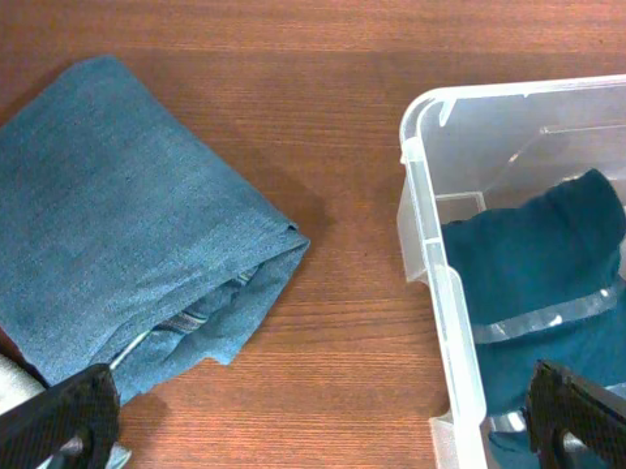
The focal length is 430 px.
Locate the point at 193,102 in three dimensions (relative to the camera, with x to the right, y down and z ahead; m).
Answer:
(-0.111, -0.124, 0.399)

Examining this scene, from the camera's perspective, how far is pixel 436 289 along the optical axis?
210mm

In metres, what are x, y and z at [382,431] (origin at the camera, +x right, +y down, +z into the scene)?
(0.052, 0.146, 0.311)

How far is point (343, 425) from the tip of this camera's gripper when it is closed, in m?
0.243

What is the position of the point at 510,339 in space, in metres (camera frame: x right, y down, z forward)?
(0.130, 0.069, 0.274)

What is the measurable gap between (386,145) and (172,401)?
0.276m

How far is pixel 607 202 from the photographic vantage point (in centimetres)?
26.3

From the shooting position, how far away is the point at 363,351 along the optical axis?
0.328 meters

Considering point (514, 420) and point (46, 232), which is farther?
point (46, 232)

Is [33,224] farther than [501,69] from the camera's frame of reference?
No

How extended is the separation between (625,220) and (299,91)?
0.284m

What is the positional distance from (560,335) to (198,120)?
33.9cm

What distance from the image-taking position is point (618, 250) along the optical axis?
0.263 m

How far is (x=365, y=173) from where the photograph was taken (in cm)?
37.4

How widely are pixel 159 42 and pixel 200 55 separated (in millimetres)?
44

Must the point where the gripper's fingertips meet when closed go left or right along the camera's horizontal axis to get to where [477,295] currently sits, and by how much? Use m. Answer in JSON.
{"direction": "right", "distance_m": 0.109}

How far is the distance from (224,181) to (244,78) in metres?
0.136

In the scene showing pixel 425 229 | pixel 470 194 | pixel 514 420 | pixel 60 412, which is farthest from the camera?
pixel 470 194

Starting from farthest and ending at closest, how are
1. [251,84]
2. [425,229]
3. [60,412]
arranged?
[251,84] → [425,229] → [60,412]

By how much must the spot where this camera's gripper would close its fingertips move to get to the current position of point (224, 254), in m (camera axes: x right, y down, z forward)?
(-0.064, -0.020, 0.205)

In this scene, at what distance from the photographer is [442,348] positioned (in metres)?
0.201

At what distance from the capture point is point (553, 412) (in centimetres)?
8.3

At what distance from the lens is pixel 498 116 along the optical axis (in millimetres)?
258

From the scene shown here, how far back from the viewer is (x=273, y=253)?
31.4 cm

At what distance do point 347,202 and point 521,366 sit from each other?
183mm

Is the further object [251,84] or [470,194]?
[251,84]

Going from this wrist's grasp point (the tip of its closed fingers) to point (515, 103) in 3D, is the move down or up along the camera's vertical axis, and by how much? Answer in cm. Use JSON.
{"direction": "up", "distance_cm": 11.3}
